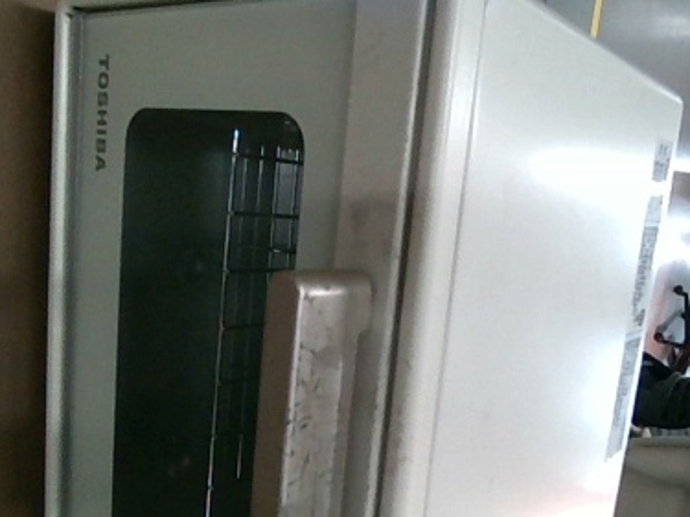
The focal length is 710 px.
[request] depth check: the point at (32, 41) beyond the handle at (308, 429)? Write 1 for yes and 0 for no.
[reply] 1
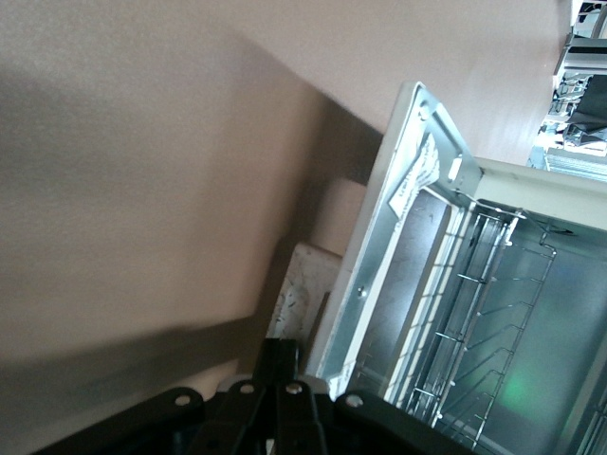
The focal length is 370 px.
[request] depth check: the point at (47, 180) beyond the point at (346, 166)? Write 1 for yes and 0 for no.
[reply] 0
